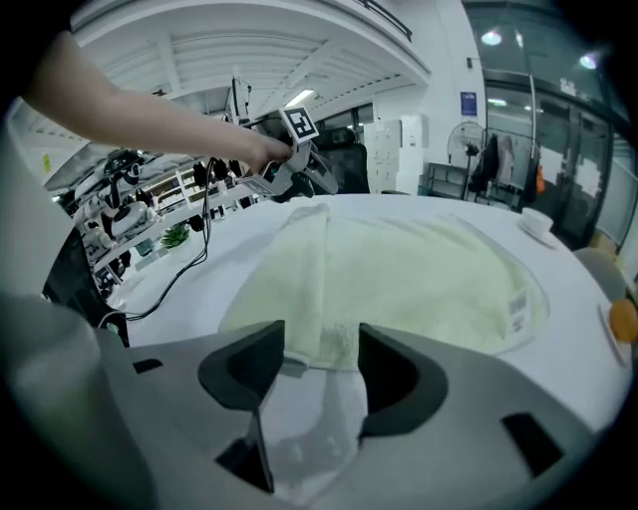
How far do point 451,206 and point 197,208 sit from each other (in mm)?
1338

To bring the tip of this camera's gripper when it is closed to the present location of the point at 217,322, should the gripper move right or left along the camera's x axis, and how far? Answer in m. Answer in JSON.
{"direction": "left", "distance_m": 0.117}

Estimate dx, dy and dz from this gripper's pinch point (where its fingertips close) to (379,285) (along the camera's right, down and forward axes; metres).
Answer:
(0.075, -0.014, 0.062)

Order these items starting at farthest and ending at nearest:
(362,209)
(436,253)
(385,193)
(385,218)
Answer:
(385,193), (362,209), (385,218), (436,253)

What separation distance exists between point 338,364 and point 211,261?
0.967 feet

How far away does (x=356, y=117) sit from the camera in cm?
318.0

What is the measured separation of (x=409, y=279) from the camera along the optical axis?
0.17 metres

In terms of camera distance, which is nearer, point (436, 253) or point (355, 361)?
point (355, 361)

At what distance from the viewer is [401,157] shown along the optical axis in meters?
2.37

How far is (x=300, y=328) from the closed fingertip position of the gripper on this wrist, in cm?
3.9

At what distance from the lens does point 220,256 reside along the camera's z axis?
27.6 centimetres

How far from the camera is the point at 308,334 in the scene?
0.13 meters

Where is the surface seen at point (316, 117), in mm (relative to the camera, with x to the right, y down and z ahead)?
(-164, -4324, 3813)

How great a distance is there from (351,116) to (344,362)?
16.598 feet

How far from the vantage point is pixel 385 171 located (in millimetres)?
2764

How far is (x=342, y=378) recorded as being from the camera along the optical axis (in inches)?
3.81

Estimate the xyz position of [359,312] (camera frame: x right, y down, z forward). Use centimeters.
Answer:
(3.8, 6.1, 14.3)

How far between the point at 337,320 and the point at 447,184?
331.3 cm

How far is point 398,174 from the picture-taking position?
2570 millimetres

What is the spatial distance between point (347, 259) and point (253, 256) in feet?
0.55

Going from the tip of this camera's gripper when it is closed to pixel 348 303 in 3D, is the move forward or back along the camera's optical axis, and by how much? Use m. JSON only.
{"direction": "forward", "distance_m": 0.047}

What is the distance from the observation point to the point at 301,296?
0.530 feet

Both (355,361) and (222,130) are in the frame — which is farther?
(222,130)

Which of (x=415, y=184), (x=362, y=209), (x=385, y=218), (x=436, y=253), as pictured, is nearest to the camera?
(x=436, y=253)

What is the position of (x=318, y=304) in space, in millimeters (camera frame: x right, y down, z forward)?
(-3, 55, 152)

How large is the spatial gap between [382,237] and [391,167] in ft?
10.43

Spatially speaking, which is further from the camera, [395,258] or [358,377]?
[395,258]
